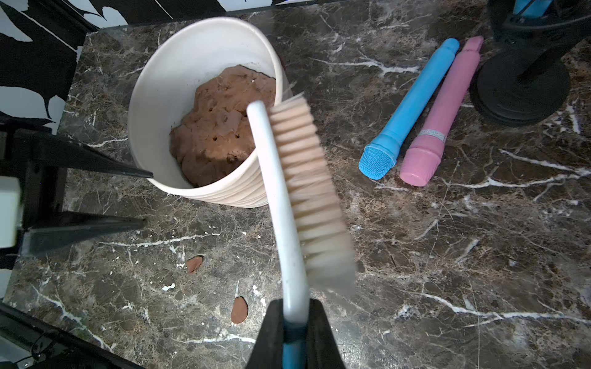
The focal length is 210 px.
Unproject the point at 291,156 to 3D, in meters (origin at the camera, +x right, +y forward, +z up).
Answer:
(0.000, 0.093, 0.014)

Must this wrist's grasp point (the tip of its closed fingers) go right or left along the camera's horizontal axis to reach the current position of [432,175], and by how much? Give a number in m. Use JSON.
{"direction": "right", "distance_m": 0.194}

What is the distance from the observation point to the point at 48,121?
22.56 inches

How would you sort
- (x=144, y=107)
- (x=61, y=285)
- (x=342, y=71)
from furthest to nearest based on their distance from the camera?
(x=61, y=285), (x=342, y=71), (x=144, y=107)

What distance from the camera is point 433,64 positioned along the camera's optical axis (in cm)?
31.8

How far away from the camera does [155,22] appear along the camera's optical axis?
0.542 meters

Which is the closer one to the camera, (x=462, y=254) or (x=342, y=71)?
(x=462, y=254)

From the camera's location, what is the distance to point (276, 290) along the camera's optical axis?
0.346m

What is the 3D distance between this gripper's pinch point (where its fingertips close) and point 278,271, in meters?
0.269

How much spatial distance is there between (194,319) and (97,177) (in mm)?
401

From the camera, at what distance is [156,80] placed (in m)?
0.284

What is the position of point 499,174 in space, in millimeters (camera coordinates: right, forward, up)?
(297, 296, 21)

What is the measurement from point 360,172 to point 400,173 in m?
0.062

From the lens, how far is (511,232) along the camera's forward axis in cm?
28.1

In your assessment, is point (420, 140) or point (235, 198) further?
point (420, 140)

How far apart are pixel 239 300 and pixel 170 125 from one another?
0.287 meters

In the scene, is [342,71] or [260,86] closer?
[260,86]

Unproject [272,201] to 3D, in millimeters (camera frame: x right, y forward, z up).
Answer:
(-8, 85, -5)

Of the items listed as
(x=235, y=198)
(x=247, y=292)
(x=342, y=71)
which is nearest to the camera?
(x=235, y=198)

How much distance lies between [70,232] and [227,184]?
133mm

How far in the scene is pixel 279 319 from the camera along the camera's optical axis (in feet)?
0.254

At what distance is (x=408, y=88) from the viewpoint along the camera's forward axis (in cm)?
34.9

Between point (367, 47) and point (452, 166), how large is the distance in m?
0.245

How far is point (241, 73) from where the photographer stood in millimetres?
306

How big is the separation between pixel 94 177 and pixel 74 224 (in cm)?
43.0

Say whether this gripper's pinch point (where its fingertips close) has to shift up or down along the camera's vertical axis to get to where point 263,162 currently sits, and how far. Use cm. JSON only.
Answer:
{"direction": "up", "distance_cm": 6.2}

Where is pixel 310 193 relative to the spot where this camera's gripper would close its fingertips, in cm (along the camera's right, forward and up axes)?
(0.7, -0.5, 4.9)
